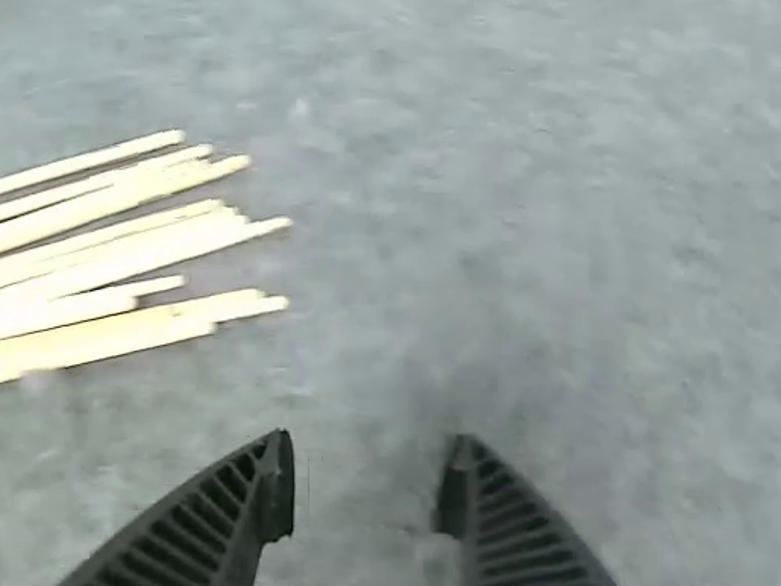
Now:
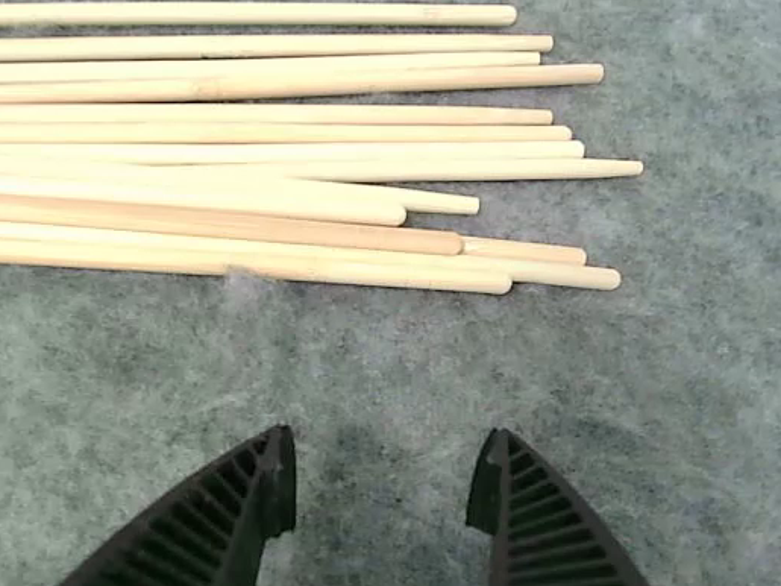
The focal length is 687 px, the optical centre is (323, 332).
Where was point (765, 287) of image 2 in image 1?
[382, 276]
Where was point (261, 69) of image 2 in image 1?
[11, 227]
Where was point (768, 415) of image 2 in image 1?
[393, 357]
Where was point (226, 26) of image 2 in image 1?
out of view
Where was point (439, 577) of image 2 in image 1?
hidden
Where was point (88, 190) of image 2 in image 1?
out of view
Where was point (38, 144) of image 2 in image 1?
out of view
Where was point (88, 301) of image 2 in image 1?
out of view
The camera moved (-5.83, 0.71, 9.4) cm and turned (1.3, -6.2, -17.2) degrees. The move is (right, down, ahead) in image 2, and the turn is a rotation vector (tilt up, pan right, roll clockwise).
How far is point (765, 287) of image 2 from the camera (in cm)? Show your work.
In image 1: (382, 276)
Lens distortion: small
Without the rotation = (382, 276) rotated by (-1.3, 6.2, 17.2) degrees = (469, 322)
Parallax in x = 469 − 765 = -296 px
Pixels from centre = 469 − 323 = 146 px
Depth = (focal length × move right − pixels from centre × move ahead) / parallax = (687 × (-5.83) − 146 × 9.4) / (-296) = (-4005.21 − 1372.4) / (-296) = -5377.61 / (-296) = 18.2 cm
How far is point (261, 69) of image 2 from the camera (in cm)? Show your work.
In image 1: (11, 227)
Lens distortion: small
Without the rotation = (11, 227) rotated by (-1.3, 6.2, 17.2) degrees = (137, 174)
Parallax in x = 137 − 261 = -124 px
Pixels from centre = 137 − 323 = -186 px
Depth = (focal length × move right − pixels from centre × move ahead) / parallax = (687 × (-5.83) − (-186) × 9.4) / (-124) = (-4005.21 − (-1748.4)) / (-124) = -2256.81 / (-124) = 18.2 cm
